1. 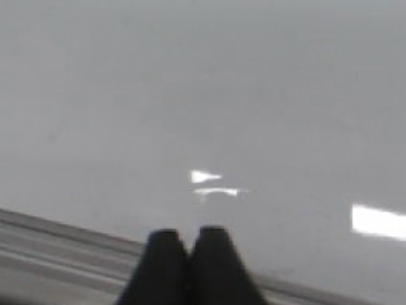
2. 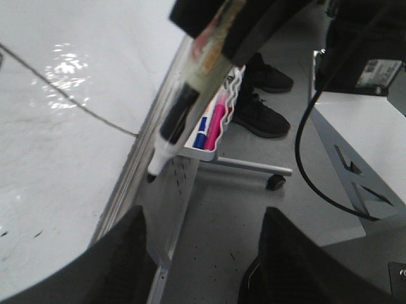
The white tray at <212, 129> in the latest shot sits 47.6 centimetres from the camera.
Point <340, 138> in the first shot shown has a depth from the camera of 16.5 centimetres.
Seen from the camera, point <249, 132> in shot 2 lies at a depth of 130.0 centimetres.
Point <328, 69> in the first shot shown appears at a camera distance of 16.5 centimetres.
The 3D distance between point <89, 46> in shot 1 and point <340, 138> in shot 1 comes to 6.1 centimetres.
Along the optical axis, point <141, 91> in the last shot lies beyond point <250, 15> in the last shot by 19.4 centimetres.
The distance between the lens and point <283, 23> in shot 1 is 16.6 centimetres.
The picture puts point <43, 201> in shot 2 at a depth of 21.4 centimetres.
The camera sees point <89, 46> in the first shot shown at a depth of 17.1 centimetres.
